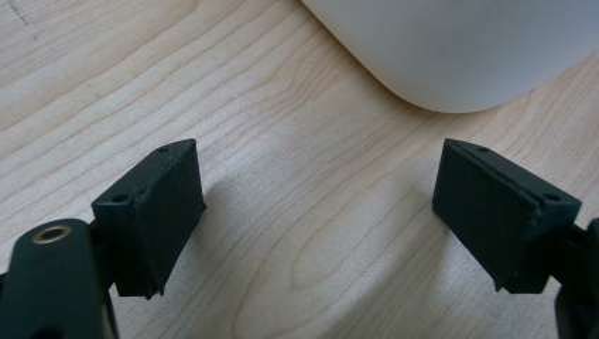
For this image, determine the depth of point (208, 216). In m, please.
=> 0.117 meters
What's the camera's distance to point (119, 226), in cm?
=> 6.7 centimeters
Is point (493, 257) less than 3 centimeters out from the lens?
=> No
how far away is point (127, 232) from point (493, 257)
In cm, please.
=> 9.0 centimeters
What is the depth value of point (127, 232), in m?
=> 0.067 meters
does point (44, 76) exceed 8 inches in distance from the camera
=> No
